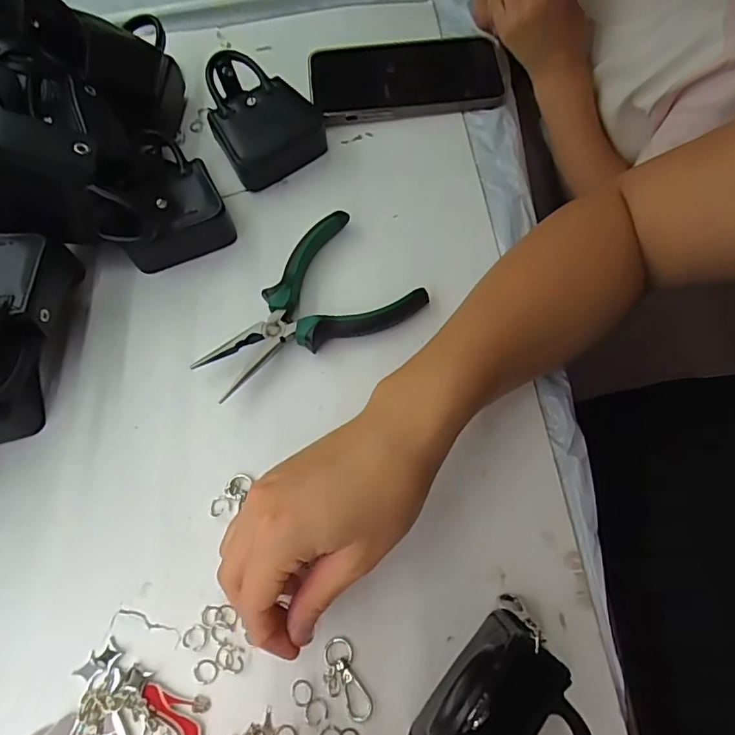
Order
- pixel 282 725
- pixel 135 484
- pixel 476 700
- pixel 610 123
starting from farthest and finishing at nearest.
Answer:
1. pixel 610 123
2. pixel 135 484
3. pixel 282 725
4. pixel 476 700

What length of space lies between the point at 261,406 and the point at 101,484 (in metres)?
0.110

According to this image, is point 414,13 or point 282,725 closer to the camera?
point 282,725

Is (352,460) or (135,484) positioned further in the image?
(135,484)

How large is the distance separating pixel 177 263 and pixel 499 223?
0.244 m

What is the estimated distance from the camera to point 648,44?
1.243 ft

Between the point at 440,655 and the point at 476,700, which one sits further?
the point at 440,655

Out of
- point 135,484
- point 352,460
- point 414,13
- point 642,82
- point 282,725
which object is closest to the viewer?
point 352,460

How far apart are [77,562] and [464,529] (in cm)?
23.1

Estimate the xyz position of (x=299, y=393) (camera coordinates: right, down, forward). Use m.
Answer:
(-0.045, 0.017, 0.340)

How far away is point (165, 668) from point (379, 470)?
171mm

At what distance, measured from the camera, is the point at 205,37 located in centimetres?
46.9

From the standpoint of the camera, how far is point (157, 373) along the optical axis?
0.349 metres

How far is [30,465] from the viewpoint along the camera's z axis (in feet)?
1.076

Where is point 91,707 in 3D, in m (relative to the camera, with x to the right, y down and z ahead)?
(-0.147, 0.181, 0.272)

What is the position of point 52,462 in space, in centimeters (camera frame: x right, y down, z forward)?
(-20.1, 6.1, 32.8)

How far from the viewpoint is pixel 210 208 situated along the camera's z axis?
357mm

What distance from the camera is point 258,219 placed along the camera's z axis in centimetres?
39.7

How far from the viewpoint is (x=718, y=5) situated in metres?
0.335

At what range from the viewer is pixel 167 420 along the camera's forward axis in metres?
0.338

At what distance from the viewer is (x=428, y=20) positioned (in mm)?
466

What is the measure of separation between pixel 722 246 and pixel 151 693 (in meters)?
0.379

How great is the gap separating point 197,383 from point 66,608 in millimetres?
150
